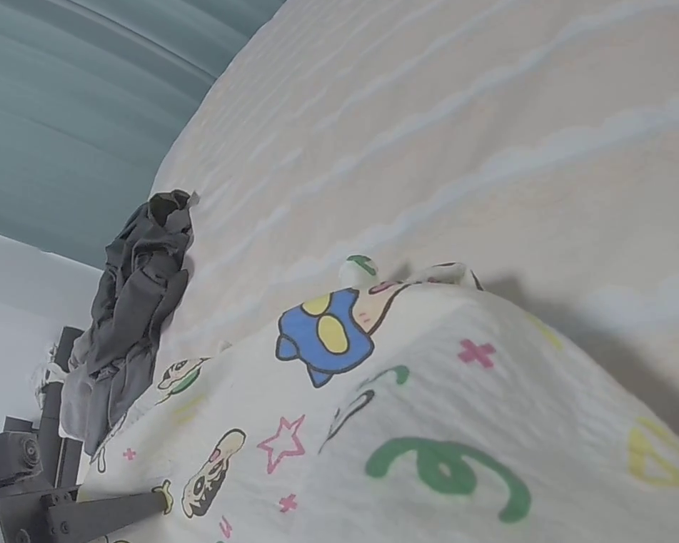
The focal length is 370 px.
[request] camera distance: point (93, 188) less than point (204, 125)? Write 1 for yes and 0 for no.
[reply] 0
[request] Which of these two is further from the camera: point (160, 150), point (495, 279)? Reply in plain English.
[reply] Of point (160, 150) and point (495, 279), the more remote from the camera is point (160, 150).
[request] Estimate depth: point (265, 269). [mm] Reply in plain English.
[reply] Seen from the camera, point (265, 269) lies at a depth of 306 millimetres.
